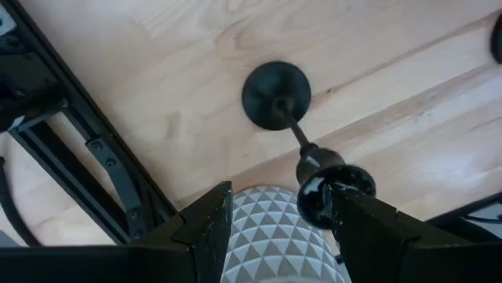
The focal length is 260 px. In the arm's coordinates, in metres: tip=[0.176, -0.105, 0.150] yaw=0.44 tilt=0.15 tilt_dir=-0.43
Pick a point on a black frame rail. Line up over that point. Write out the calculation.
Black frame rail: pixel (42, 90)
Spot straight below the gripper: (247, 92)
Offset right in the image ≈ -0.162 m
Offset up in the image ≈ 0.017 m
Image right, in the arm's axes = (cos(yaw), sin(yaw)) = (cos(0.44), sin(0.44)) = (0.905, 0.426)
Image up, in the arm's axes = (-sin(yaw), cos(yaw)) = (-0.426, 0.905)
Move = offset right × image right + offset up × image up = -0.162 × (0.905, 0.426) + 0.017 × (-0.426, 0.905) = (-0.154, -0.054) m
New position = tip + move = (0.176, -0.105) + (-0.154, -0.054) = (0.022, -0.159) m
Distance to move = √((-0.154)² + (-0.054)²) = 0.163 m
Already lined up (within 0.02 m)? 0.163 ≥ 0.02, so no
